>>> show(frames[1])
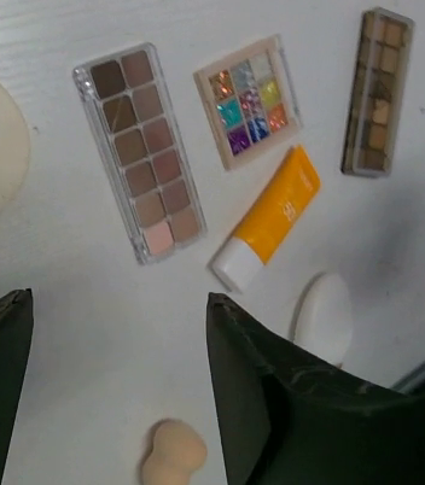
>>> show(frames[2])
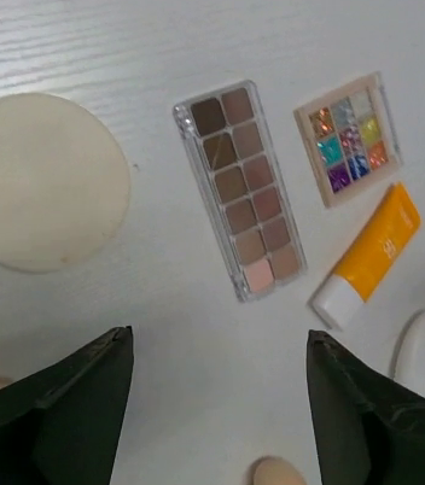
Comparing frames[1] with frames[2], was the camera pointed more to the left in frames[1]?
no
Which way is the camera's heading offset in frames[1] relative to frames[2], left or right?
right
